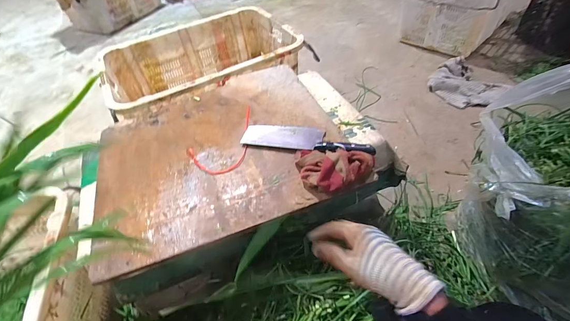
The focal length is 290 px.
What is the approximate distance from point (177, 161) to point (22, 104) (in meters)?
1.58

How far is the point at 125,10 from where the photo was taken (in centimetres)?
230.1

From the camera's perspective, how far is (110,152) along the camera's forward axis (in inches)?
26.38

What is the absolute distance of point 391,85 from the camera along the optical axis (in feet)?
4.99

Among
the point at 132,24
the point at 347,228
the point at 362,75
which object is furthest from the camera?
the point at 132,24

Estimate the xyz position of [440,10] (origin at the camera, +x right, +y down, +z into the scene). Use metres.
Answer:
(0.823, -0.792, 1.555)

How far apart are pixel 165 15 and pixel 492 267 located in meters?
2.81

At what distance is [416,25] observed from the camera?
1716mm

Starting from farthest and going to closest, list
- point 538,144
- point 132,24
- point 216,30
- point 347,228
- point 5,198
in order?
1. point 132,24
2. point 216,30
3. point 538,144
4. point 347,228
5. point 5,198

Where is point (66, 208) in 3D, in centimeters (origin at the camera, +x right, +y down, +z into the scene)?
(-45.8, 10.1, 61.9)

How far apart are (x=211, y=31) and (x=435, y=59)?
126.4cm

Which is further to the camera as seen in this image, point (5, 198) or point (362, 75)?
point (362, 75)

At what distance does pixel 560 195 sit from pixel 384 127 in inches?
33.30

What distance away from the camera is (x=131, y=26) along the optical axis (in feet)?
7.63

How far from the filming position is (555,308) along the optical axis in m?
0.62

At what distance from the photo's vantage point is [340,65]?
1.68 meters

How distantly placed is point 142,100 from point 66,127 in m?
0.88

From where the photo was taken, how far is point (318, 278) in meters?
0.60

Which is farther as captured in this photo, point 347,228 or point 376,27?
point 376,27

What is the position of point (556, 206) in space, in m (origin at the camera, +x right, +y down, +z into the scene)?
(0.473, 0.080, 0.513)

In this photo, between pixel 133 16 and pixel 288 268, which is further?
pixel 133 16

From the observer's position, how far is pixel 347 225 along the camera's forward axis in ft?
1.24

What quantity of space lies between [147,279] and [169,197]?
0.604 feet
